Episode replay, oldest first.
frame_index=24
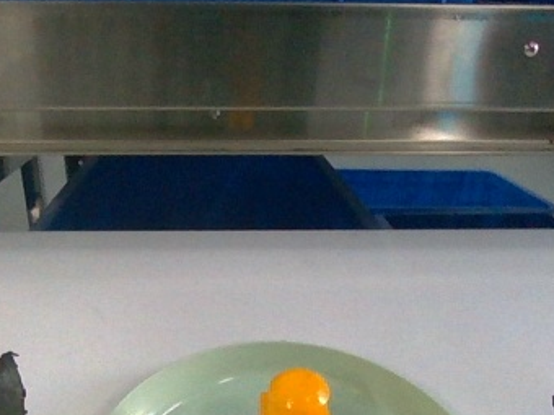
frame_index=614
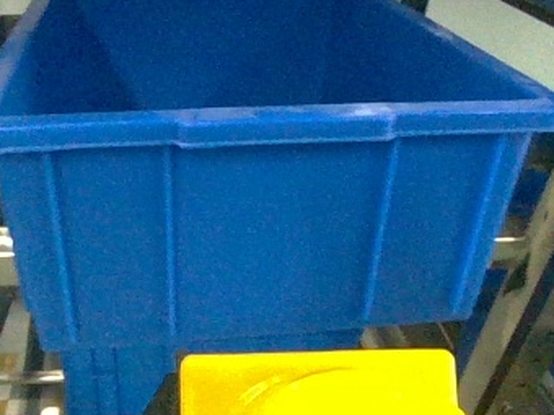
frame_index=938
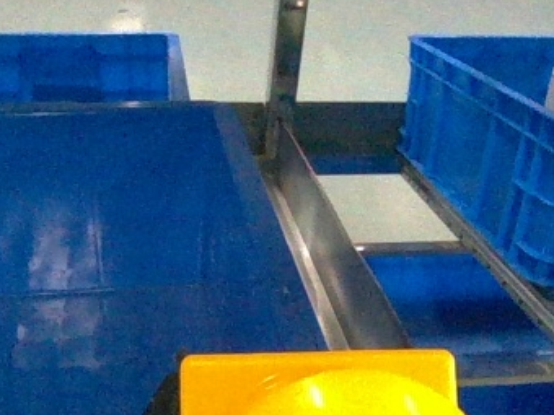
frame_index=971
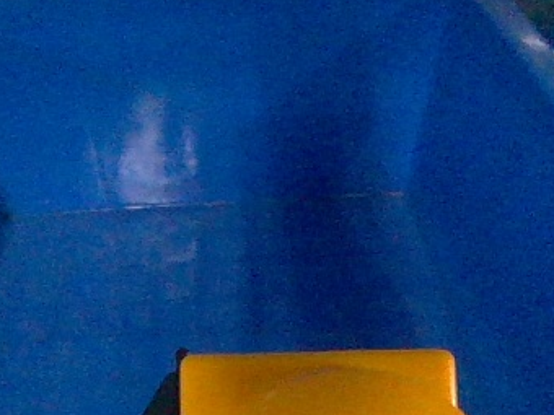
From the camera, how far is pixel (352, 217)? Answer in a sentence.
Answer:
It's roughly 48.5 cm from the lens.
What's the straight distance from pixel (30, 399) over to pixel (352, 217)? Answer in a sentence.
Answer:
They're about 25.3 cm apart.
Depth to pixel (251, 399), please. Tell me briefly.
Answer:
Maybe 7.2 cm.
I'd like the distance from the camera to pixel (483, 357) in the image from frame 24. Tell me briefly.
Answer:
Close to 40.1 cm.
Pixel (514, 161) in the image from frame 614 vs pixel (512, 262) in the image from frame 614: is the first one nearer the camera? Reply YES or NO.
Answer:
YES.
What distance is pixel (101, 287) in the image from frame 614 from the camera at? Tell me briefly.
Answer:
Maybe 41.7 cm.
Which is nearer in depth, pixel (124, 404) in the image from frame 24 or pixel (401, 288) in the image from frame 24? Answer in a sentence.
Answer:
Pretty sure it's pixel (124, 404) in the image from frame 24.
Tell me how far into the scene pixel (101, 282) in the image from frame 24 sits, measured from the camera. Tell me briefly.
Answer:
45.0 cm or so.
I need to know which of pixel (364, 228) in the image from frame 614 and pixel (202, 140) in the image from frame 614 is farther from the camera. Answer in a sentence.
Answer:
I'd go with pixel (364, 228) in the image from frame 614.
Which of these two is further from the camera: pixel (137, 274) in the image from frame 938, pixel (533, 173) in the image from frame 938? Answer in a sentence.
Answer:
Pixel (533, 173) in the image from frame 938 is the farther one.
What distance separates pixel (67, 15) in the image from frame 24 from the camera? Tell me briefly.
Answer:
Roughly 40.7 cm from the viewpoint.
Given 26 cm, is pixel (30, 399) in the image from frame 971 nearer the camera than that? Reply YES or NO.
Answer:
NO.
